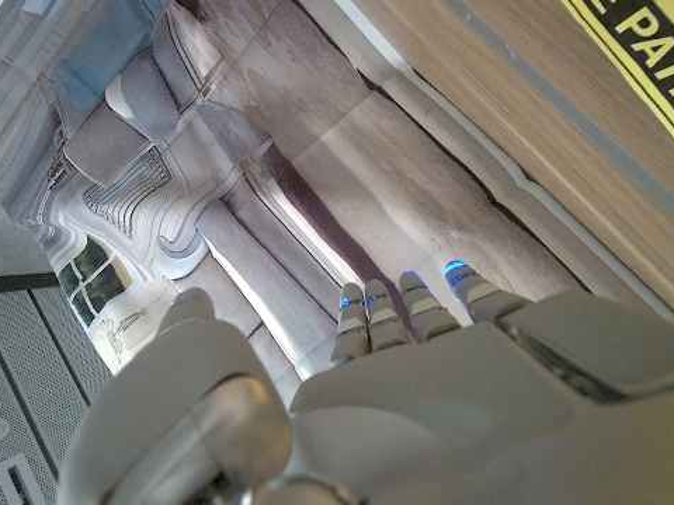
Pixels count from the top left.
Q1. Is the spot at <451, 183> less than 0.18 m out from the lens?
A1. No

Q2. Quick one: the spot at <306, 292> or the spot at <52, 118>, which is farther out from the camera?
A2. The spot at <52, 118>

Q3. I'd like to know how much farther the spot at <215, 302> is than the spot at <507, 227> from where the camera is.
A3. 0.189 m

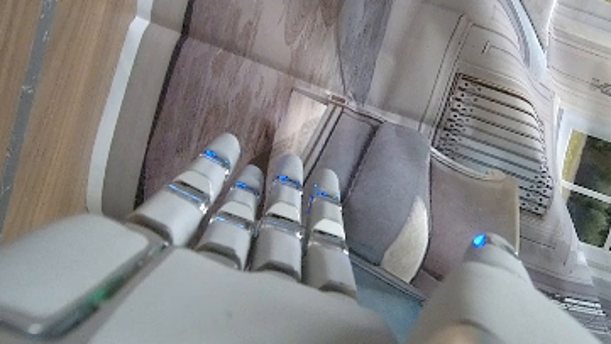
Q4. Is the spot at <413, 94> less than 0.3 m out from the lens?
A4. No

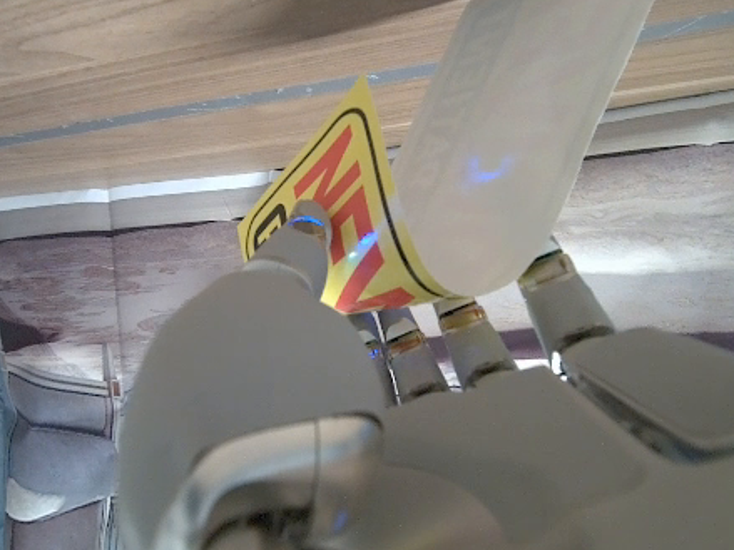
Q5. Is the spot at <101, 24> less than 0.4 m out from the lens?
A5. Yes

